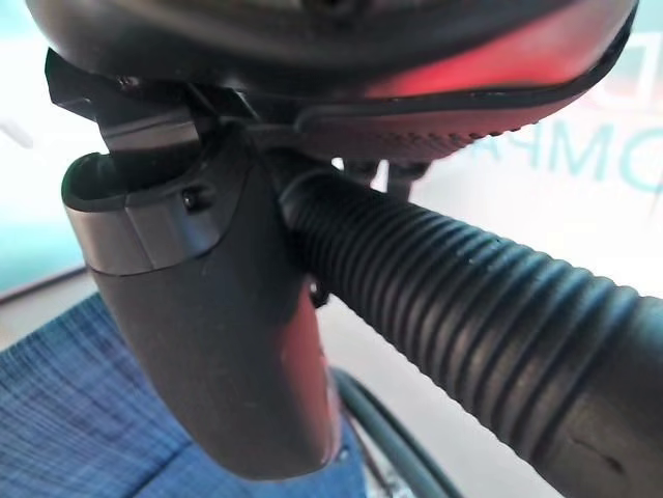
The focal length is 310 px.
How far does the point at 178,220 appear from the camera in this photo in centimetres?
5.5

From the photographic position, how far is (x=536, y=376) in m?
0.046

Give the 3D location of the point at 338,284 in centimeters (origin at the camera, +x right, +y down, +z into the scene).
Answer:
(0.2, 0.6, 7.1)

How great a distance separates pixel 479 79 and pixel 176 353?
0.078 meters

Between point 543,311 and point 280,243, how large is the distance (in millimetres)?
53

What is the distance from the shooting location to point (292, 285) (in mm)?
77

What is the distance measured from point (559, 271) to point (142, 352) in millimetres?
81

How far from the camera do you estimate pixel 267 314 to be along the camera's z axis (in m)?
0.070

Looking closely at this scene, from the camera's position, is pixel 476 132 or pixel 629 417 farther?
pixel 476 132

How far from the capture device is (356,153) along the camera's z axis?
2.98 inches

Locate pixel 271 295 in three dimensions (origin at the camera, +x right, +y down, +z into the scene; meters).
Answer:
(-0.013, 0.008, 0.071)

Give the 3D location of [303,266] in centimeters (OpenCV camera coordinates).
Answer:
(-0.7, 0.2, 8.0)

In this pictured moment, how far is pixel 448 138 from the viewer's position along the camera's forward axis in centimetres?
6.6

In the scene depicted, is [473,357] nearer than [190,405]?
Yes

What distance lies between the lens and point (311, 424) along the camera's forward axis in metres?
0.087

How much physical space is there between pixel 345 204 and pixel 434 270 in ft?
0.086

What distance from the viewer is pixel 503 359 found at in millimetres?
48

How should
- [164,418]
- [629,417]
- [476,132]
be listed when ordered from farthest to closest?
[164,418]
[476,132]
[629,417]

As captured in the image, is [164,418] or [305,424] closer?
[305,424]

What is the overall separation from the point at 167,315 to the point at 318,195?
0.042 metres

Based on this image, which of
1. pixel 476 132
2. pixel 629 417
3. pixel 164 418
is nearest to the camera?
pixel 629 417

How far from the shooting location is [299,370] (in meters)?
0.080
